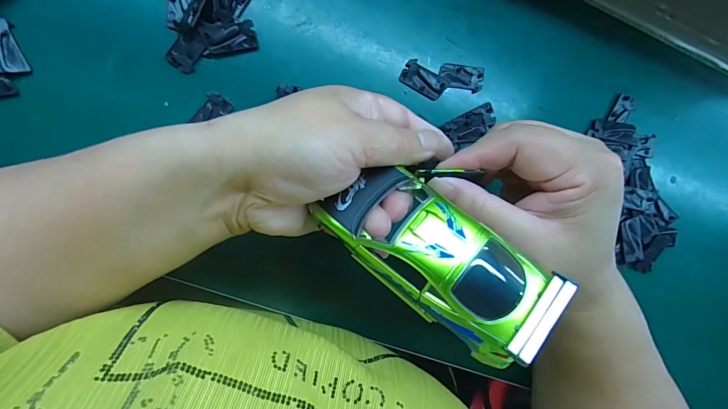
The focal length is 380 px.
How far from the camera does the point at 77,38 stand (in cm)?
24.3

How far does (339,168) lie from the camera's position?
0.582 ft

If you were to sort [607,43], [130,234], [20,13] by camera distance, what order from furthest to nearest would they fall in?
[607,43], [20,13], [130,234]

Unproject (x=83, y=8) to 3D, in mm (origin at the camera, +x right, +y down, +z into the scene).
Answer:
(-181, -126, 243)

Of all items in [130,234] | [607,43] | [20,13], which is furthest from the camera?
[607,43]

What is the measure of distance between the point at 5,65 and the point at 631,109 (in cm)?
43.9

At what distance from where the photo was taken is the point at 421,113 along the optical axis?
278 mm

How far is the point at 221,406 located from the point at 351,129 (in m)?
0.137

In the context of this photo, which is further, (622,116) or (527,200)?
(622,116)

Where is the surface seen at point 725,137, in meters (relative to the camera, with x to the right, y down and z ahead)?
(0.302, -0.056, 0.315)

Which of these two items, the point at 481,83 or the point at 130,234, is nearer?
the point at 130,234

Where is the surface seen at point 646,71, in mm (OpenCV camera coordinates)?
(224, -106, 299)

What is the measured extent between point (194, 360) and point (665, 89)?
0.382m

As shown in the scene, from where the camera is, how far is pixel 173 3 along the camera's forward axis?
247mm

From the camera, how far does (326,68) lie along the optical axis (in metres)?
0.269

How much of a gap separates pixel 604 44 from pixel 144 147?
0.333m

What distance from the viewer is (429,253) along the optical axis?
0.556 ft

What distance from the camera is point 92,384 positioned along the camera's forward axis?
0.524ft

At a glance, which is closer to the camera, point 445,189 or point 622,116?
point 445,189

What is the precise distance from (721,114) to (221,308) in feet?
1.342

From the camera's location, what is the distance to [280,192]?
178mm

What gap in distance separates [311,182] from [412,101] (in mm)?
136

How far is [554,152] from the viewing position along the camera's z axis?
0.181m
